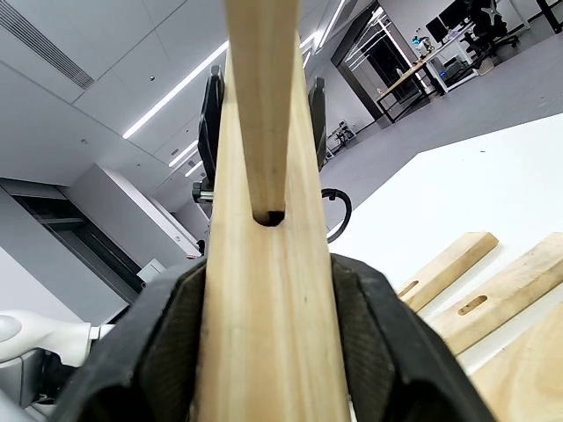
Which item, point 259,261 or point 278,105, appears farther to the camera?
point 259,261

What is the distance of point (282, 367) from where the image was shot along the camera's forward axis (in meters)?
0.070

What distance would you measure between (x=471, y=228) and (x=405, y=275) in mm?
108

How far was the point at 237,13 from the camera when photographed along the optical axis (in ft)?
0.149

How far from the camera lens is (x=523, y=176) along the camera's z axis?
1.231 ft

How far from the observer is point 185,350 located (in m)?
0.070

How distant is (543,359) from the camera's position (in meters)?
0.173

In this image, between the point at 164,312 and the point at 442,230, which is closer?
the point at 164,312

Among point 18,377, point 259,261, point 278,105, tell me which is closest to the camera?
point 278,105

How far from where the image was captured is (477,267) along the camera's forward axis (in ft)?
1.011

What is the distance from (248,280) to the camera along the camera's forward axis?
0.080m

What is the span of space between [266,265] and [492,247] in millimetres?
342

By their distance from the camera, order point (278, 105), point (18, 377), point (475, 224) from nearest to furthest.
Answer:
point (278, 105) → point (18, 377) → point (475, 224)

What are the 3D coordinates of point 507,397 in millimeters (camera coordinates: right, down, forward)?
(150, 105, 170)

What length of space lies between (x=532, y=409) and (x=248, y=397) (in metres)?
0.194

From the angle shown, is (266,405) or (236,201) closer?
(266,405)

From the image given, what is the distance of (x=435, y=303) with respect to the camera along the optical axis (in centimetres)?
30.8

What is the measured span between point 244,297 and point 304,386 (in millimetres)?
28

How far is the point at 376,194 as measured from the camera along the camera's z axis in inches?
30.79

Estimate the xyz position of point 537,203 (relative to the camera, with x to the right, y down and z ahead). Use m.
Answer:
(0.314, -0.038, 0.319)

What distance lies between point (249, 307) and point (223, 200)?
41 mm

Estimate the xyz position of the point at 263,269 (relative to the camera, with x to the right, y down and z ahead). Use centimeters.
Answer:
(-0.4, 1.1, 8.1)

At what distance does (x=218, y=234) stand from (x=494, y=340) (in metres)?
0.267
